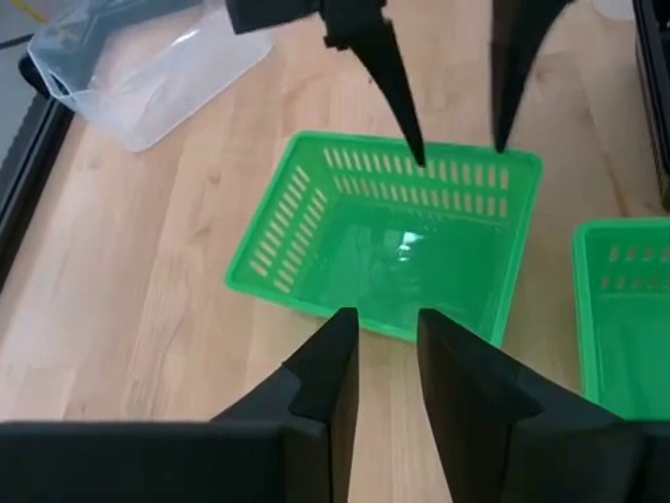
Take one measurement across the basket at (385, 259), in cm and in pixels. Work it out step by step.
Real span ≈ 15.3 cm
Edge pixels: (262, 198), (521, 259)
Apparent span = sqrt((521 - 262)^2 + (259 - 198)^2) = 266 px
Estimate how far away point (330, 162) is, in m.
0.301
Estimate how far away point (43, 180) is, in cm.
44.6
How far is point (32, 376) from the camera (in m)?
0.340
